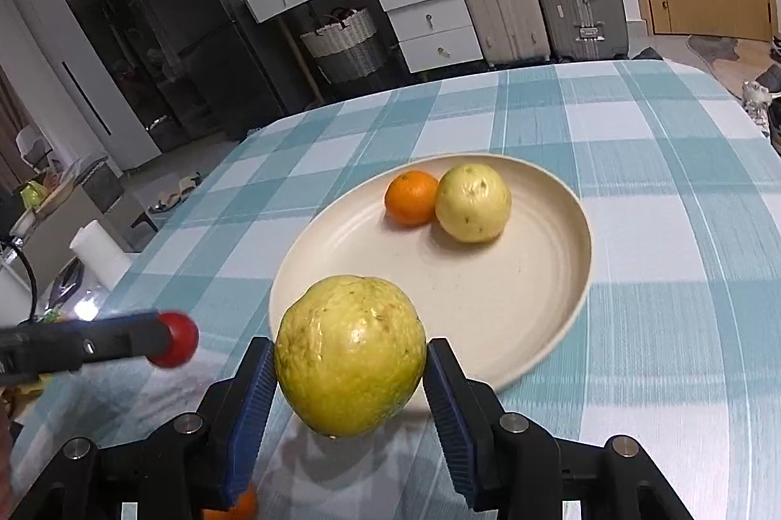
the yellow-green fruit near [350, 346] vs the plate near [508, 297] closest	yellow-green fruit
the yellow-green fruit near [350, 346] est. width (millimeters)	46
